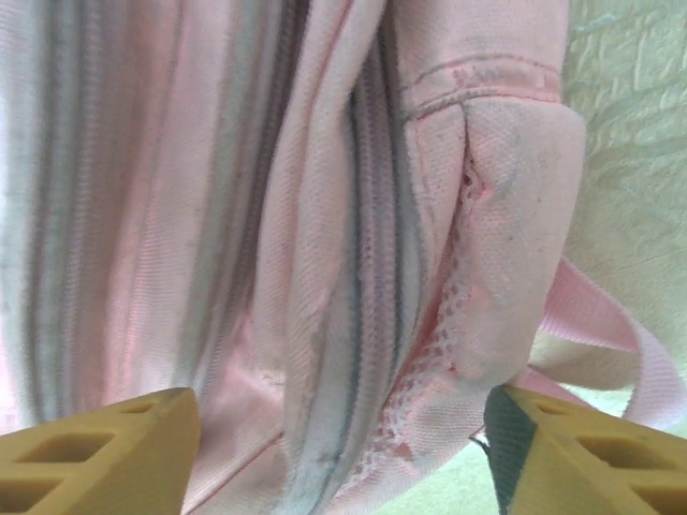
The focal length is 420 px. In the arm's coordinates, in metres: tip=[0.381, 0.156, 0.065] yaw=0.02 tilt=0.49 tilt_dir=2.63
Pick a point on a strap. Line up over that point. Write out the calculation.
Strap: pixel (623, 343)
Where the gripper would land: (346, 403)
Error right in the picture ≈ 0.057 m
Error up in the picture ≈ 0.008 m
Picture right, in the arm's axes = (cos(yaw), sin(yaw)) = (cos(0.02), sin(0.02)) = (1.000, 0.020)
Picture up, in the arm's axes = (-sin(yaw), cos(yaw)) = (-0.020, 1.000)
Move = error right × picture right + error up × picture up = 0.057 × (1.000, 0.020) + 0.008 × (-0.020, 1.000) = (0.057, 0.009) m
New position = tip + move = (0.381, 0.156) + (0.057, 0.009) = (0.438, 0.165) m
Length of the move = √(0.057² + 0.009²) = 0.058 m
Lined up before the move (within 0.02 m)? 0.058 ≥ 0.02, so no
